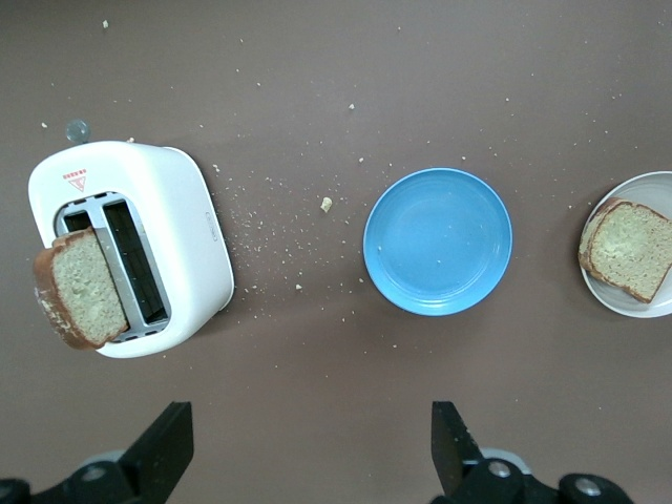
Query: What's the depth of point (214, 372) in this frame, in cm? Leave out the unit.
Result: 59.8
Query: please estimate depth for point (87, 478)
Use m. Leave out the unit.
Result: 0.100
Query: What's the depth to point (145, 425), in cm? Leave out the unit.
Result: 61.4
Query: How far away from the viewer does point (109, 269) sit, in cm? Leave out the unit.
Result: 41.1
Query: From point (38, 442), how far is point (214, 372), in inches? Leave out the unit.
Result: 11.9
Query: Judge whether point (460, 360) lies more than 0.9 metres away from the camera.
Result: No.
